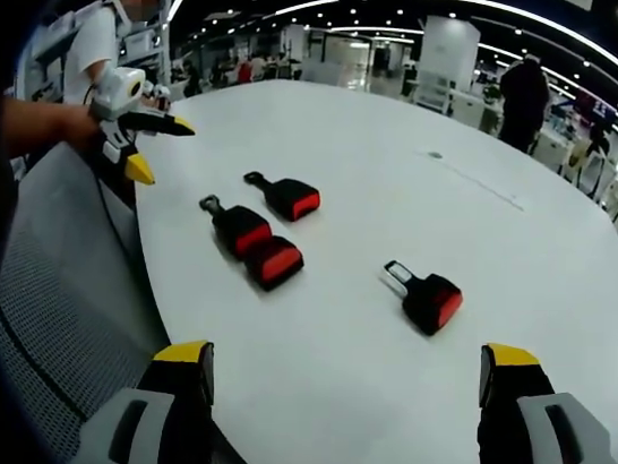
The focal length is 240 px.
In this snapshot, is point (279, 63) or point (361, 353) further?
point (279, 63)

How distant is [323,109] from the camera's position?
0.815m

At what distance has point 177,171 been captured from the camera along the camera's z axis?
0.458m

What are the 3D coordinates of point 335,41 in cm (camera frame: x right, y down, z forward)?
(46.1, -447.3, 432.2)

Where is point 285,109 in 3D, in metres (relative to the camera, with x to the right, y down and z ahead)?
(-0.097, -0.454, 0.811)

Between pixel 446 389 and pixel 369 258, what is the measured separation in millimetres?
172

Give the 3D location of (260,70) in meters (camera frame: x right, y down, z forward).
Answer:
(-1.112, -3.349, 4.162)

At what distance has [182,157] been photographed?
0.510 metres

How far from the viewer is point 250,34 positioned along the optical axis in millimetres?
4244

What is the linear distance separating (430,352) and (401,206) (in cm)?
23.3

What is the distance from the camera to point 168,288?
244mm

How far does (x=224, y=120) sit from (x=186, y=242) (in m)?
0.599

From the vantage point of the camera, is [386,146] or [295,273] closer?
[295,273]

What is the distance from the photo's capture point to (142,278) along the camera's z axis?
0.850ft

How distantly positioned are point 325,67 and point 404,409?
1.861 meters

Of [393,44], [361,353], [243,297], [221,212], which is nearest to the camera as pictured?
[361,353]

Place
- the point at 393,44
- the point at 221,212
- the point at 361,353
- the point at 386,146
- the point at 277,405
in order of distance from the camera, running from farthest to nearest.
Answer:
the point at 393,44 → the point at 386,146 → the point at 221,212 → the point at 361,353 → the point at 277,405

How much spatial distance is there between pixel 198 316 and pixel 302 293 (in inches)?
4.46

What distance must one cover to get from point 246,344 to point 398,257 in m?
0.200

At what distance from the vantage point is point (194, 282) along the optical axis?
0.252m

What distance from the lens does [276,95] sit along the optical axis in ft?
3.440

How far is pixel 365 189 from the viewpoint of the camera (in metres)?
0.389

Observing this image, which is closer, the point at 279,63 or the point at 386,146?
the point at 386,146
